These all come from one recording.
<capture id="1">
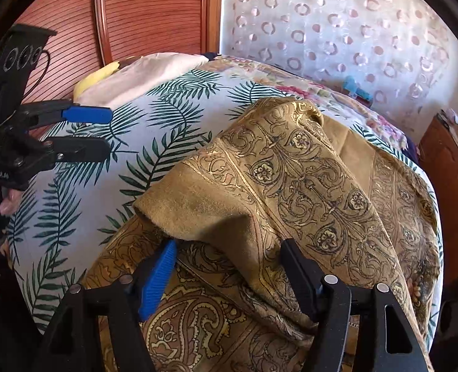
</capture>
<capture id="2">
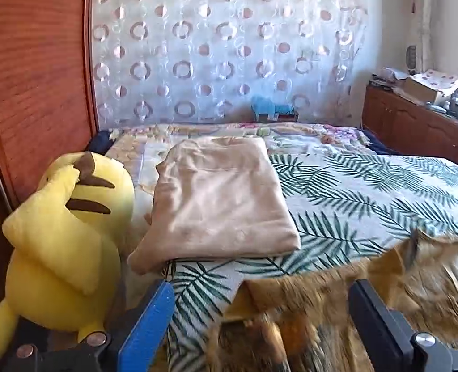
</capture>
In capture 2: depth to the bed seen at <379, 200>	37.4 centimetres
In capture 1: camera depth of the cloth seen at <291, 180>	13.9 centimetres
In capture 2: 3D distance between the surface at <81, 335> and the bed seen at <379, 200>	52.9 centimetres
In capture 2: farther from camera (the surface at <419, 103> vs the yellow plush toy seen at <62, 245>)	The surface at <419, 103>
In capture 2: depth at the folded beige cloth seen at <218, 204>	32.6 centimetres
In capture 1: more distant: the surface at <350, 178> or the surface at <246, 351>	The surface at <350, 178>
